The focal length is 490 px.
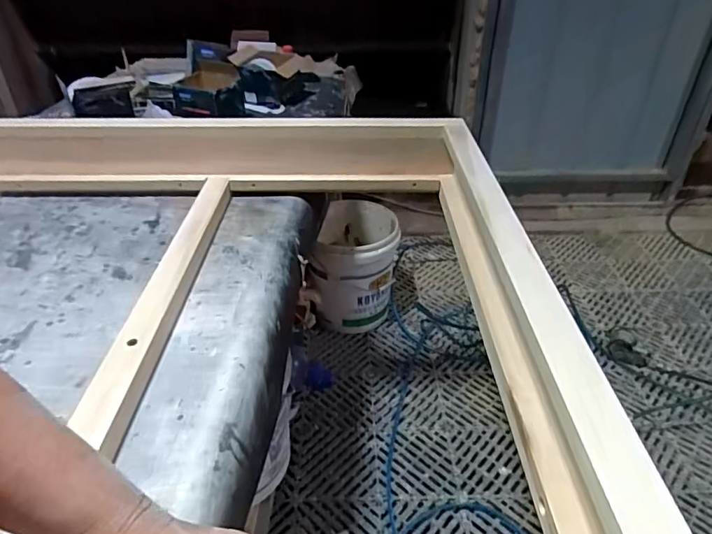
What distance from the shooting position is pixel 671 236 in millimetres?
2030

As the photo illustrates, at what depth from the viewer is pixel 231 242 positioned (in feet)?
2.781

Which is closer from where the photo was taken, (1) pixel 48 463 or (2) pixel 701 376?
(1) pixel 48 463

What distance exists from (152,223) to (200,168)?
147 millimetres

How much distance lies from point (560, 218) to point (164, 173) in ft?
5.705

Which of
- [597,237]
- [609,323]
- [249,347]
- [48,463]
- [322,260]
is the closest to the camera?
[48,463]

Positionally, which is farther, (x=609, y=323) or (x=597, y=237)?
(x=597, y=237)

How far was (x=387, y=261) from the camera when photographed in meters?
1.486

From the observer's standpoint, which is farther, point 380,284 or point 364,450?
point 380,284

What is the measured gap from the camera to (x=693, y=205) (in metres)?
2.175

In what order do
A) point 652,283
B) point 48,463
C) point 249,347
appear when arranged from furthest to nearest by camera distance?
point 652,283 > point 249,347 > point 48,463

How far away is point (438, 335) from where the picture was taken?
5.270ft

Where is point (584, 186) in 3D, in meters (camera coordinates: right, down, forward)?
(1.013, -0.358, 2.186)

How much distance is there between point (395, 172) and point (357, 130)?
109mm

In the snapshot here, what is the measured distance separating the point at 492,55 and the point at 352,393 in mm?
1323

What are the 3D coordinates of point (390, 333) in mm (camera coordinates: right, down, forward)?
(114, 217, 1619)

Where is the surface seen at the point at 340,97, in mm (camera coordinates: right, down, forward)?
(-49, -532, 1547)

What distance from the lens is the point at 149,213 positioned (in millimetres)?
945

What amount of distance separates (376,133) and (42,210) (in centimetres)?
66.7

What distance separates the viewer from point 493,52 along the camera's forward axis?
5.921 ft

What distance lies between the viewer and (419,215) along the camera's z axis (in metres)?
2.190

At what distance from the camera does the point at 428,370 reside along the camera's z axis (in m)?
1.499

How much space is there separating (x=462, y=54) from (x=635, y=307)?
114.1 cm
